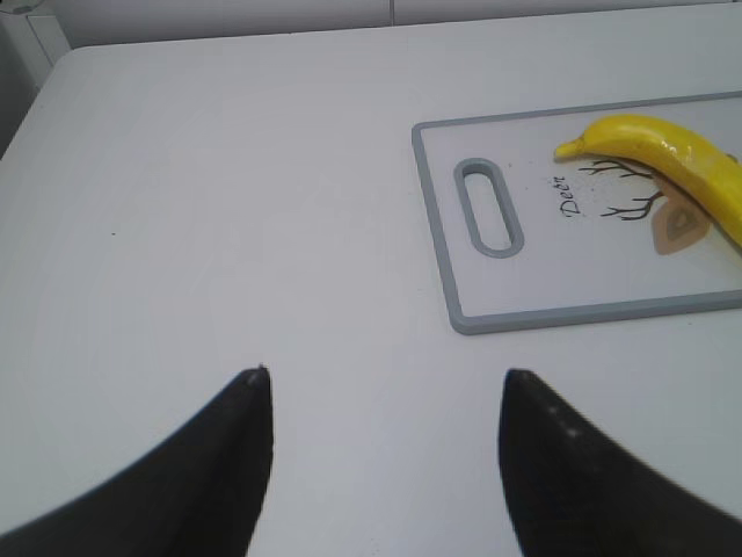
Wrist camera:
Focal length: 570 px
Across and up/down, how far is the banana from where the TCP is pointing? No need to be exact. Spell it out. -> twenty-two centimetres to the right and zero centimetres up
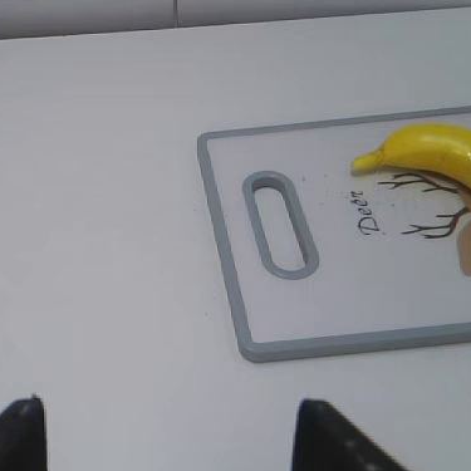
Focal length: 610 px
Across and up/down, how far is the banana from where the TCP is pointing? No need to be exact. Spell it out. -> twenty-two centimetres to the right and zero centimetres up
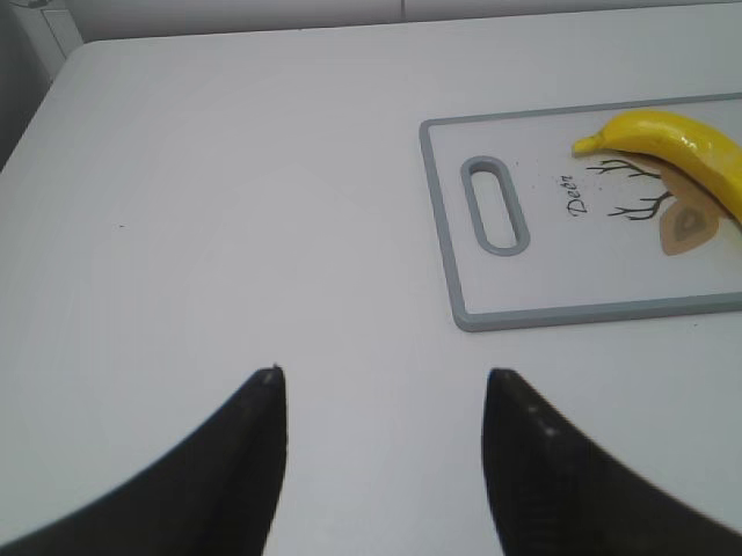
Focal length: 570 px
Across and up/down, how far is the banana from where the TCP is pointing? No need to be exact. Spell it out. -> twenty-three centimetres to the right and zero centimetres up
